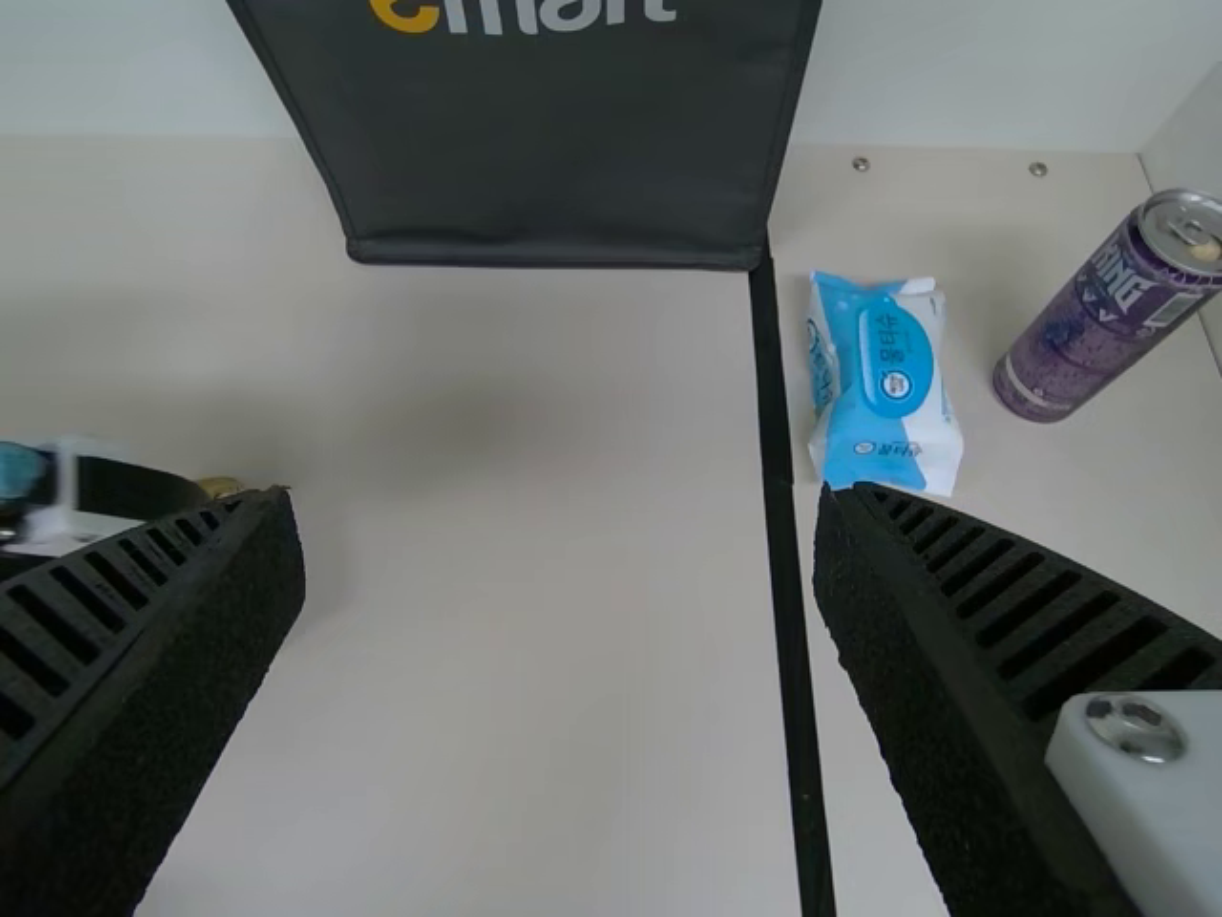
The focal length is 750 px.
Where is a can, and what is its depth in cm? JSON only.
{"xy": [1108, 316], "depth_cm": 39.7}
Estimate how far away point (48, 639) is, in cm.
7.5
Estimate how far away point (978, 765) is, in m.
0.067
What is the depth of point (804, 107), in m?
0.571
